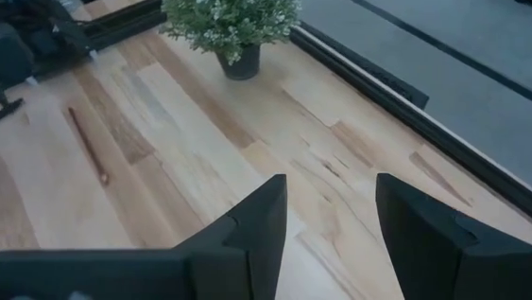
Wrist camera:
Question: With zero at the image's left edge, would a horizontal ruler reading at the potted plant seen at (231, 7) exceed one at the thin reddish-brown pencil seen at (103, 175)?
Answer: yes

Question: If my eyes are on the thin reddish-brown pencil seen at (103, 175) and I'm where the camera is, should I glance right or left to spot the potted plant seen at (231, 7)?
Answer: right

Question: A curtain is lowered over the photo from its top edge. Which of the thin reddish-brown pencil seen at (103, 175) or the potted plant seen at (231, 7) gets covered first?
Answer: the potted plant

